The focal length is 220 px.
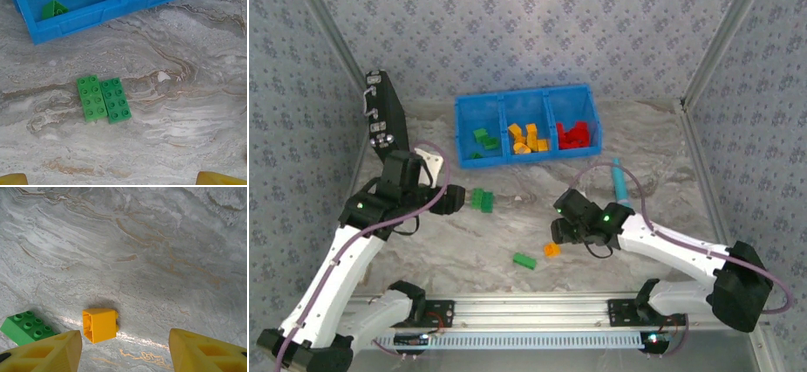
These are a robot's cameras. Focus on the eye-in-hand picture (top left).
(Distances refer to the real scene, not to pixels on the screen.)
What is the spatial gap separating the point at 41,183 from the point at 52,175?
1.8 centimetres

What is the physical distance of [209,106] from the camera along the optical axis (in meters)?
0.375

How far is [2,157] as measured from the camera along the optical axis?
0.957 feet

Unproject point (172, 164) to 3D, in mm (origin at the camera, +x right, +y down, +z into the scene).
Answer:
(73, 107, 334)

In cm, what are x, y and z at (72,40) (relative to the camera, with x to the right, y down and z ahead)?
(-8.4, -8.4, 36.5)

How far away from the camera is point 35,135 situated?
0.309 m

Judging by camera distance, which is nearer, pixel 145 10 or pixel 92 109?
pixel 92 109

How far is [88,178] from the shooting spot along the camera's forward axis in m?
0.305

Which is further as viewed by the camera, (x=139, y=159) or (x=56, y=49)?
(x=56, y=49)

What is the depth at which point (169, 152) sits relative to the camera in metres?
0.339

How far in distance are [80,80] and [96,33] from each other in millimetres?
99

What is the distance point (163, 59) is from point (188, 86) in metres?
0.062

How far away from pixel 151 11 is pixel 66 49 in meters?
0.171

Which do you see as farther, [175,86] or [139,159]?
[175,86]

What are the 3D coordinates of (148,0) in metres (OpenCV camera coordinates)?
(0.040, -0.147, 0.366)

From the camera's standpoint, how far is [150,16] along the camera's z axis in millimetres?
408

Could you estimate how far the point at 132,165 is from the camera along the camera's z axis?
12.70 inches

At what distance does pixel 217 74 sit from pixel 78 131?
0.836 ft

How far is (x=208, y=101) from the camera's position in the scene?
0.377m

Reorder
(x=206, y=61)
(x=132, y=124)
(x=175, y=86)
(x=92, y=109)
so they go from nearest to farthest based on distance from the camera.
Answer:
(x=92, y=109), (x=132, y=124), (x=175, y=86), (x=206, y=61)

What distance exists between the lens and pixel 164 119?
353mm

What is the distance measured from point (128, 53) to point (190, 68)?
110mm

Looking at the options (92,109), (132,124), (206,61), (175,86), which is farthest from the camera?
(206,61)
